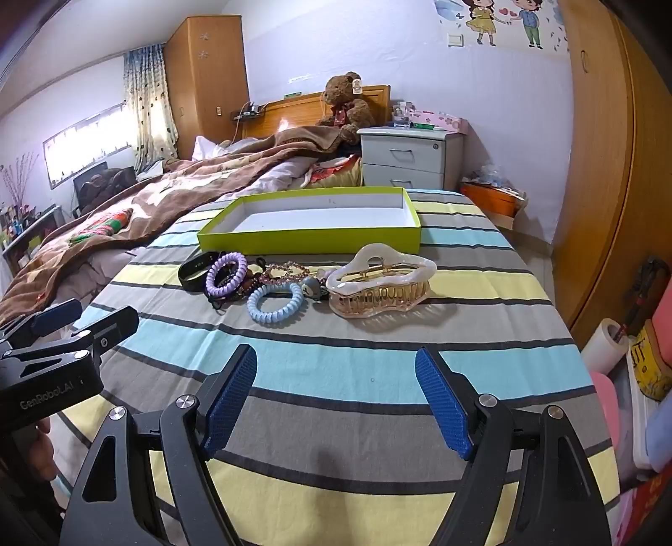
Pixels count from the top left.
Looking through the camera, how would the green box at [323, 220] have to move, left/right, up/down and forward/back, to end up at the large cream hair clip at [360, 289]? In centimeters, please.
right 3.6 cm, down 9.4 cm, back 17.5 cm

Toward the striped cloth at [337, 452], does the large cream hair clip need to move up or down in the image?
down

With the gripper camera view in mind, would the large cream hair clip be narrower than 9.6 cm?
yep

With the large cream hair clip as the destination, does the striped cloth at [337, 452] travel closer to the camera or farther from the camera?
farther

